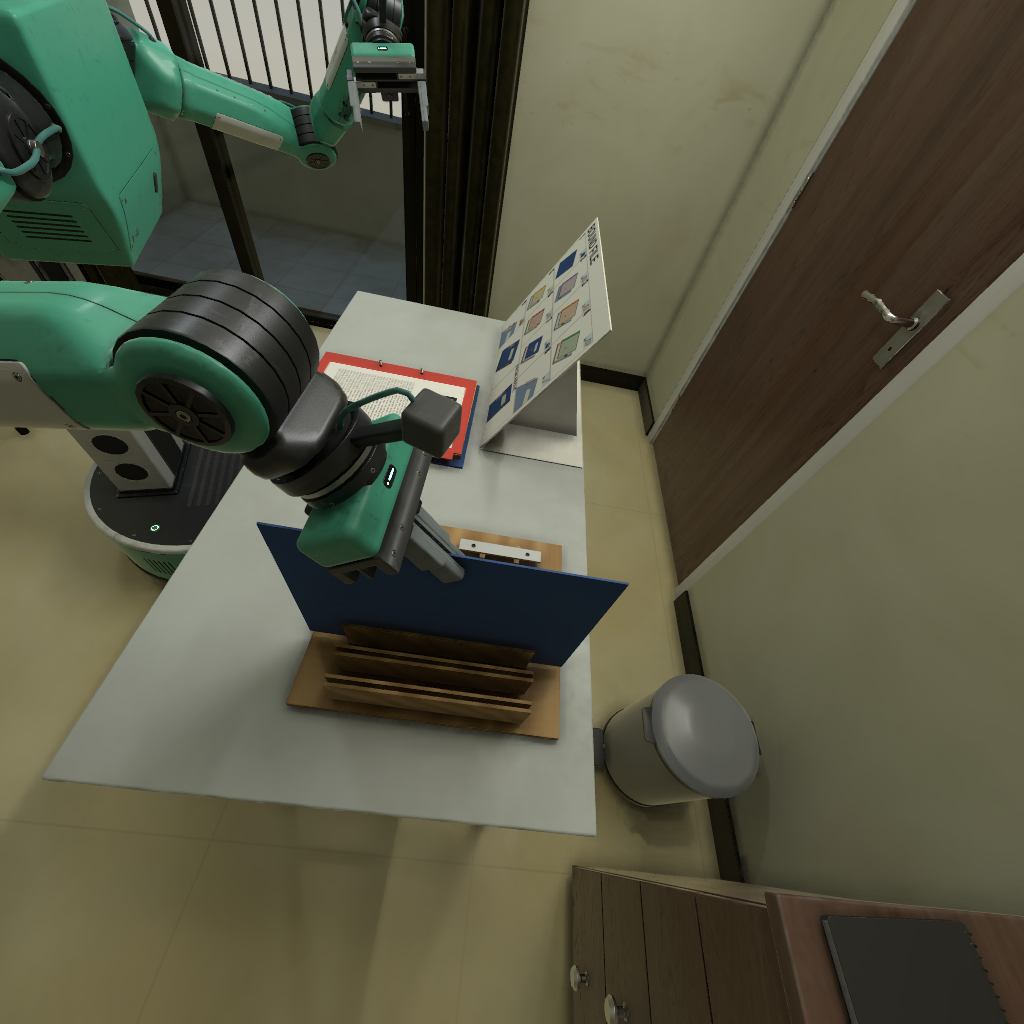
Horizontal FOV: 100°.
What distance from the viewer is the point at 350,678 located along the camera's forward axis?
0.44m

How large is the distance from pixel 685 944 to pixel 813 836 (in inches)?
19.84

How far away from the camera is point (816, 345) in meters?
1.10

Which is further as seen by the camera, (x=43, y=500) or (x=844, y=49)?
(x=43, y=500)

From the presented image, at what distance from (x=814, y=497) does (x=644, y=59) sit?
1505mm

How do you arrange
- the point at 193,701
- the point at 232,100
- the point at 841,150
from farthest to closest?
the point at 841,150 → the point at 232,100 → the point at 193,701

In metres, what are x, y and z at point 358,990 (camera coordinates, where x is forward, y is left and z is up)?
(0.872, 0.315, -0.983)

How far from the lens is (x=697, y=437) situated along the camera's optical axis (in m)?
1.65

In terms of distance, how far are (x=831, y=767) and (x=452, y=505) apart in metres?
0.92

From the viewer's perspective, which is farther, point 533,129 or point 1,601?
point 533,129

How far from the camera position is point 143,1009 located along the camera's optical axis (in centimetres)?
81.1

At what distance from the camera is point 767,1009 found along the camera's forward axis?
1.365 feet

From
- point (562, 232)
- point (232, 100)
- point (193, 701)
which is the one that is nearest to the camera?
point (193, 701)

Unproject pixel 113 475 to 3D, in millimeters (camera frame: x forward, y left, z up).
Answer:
(1090, 1024, 94)

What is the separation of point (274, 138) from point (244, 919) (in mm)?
1727

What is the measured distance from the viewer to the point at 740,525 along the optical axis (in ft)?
4.24

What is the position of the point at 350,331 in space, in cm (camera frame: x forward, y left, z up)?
(91.3, 34.7, 38.8)

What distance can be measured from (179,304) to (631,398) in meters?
2.31

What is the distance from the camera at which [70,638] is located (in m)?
1.16

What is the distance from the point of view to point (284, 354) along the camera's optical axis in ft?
0.70

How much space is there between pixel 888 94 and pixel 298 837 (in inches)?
88.36

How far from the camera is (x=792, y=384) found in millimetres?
1169

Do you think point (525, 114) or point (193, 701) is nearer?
point (193, 701)
